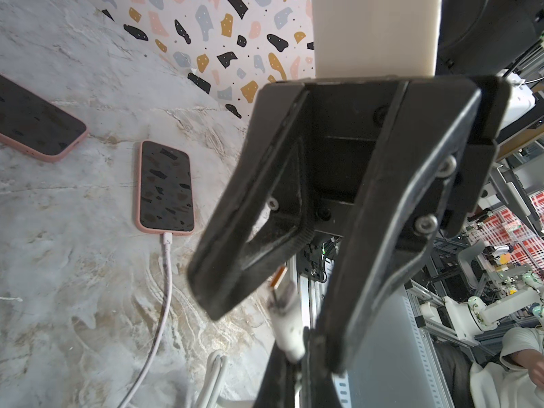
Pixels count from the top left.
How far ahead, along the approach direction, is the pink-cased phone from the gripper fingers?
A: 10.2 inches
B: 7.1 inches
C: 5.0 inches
A
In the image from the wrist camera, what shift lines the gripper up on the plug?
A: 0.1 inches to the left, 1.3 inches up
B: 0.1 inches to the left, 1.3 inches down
A
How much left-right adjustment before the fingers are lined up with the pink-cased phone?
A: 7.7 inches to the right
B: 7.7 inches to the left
B
